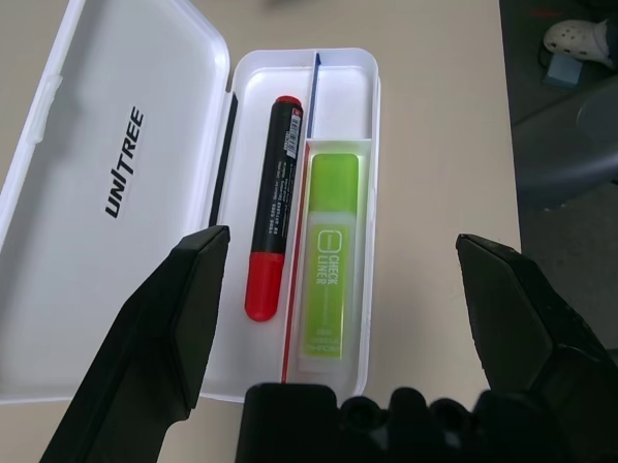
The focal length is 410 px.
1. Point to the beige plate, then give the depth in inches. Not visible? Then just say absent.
absent
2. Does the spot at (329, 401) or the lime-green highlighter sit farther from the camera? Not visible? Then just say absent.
The lime-green highlighter.
